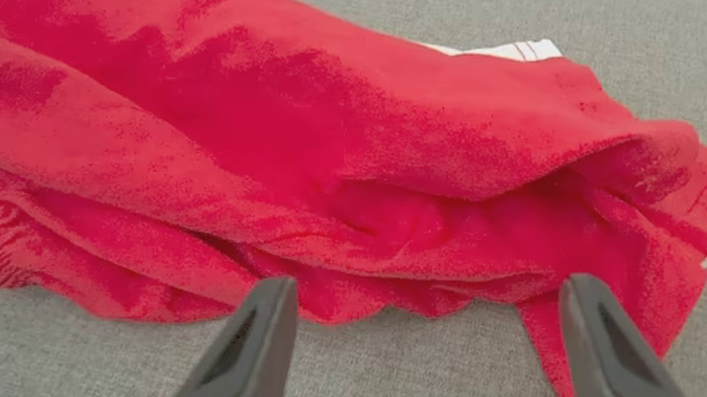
I want to know how far the garment seen at x=287, y=133 is from the camera. -> Depth: 209 millimeters.
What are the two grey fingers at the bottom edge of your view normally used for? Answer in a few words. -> Gripping and holding objects
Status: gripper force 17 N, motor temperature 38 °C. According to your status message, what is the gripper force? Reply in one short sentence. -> The gripper force is 17 N.
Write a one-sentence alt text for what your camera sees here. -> A crumpled piece of soft red fabric lies on a grey textured surface in front of two gripper fingers.
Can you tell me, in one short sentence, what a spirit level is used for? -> A spirit level is used to check whether a surface is perfectly horizontal or vertical.
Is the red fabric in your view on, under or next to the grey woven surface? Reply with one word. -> On
Not the pixel distance, the real one: how far is the garment seen at x=287, y=133 from the surface at x=588, y=136? -> approx 90 millimeters
